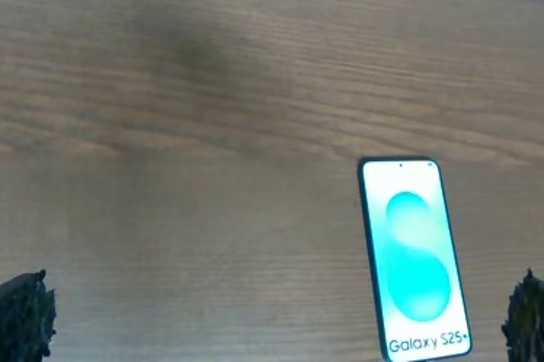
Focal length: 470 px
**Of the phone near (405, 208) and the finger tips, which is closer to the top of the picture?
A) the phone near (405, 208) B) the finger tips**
A

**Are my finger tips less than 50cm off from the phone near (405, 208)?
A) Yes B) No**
A

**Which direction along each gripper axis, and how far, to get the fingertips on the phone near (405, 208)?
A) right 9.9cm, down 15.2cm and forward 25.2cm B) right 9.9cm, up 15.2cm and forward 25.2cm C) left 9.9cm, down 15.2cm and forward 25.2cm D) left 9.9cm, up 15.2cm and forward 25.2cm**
A

